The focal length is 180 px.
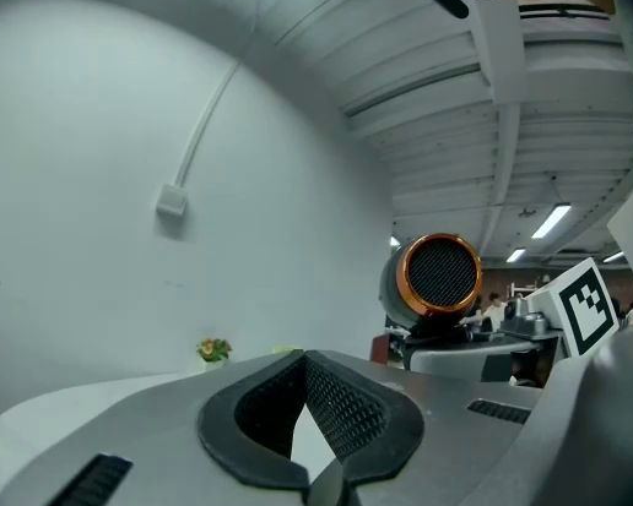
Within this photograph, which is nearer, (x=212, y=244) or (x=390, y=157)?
(x=212, y=244)

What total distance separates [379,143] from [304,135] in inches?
41.47

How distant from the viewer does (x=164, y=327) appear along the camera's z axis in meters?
0.46

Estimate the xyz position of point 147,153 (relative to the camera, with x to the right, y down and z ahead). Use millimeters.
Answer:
(-533, -333, 424)

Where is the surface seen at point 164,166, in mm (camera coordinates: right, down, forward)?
(-491, -297, 471)

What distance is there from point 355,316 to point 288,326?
0.68m

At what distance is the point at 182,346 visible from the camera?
1.632 ft

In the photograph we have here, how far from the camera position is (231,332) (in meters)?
0.65

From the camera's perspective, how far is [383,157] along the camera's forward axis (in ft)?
6.05

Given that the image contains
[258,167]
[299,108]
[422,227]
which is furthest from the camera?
[422,227]

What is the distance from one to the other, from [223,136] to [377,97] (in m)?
1.24

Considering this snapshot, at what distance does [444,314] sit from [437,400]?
66mm

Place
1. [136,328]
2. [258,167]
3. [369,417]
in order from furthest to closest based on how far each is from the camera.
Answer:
1. [258,167]
2. [136,328]
3. [369,417]

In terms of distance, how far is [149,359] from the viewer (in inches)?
15.96

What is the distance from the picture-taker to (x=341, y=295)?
1239mm

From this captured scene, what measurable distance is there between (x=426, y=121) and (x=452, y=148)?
461mm

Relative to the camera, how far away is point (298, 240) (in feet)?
3.08

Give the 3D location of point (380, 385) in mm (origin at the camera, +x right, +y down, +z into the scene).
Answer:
(28, 55, 67)

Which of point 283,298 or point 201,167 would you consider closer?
point 201,167

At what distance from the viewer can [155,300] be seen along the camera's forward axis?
450mm

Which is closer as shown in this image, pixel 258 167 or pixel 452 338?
pixel 452 338

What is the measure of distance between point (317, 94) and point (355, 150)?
0.53m

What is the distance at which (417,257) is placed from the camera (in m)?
0.12
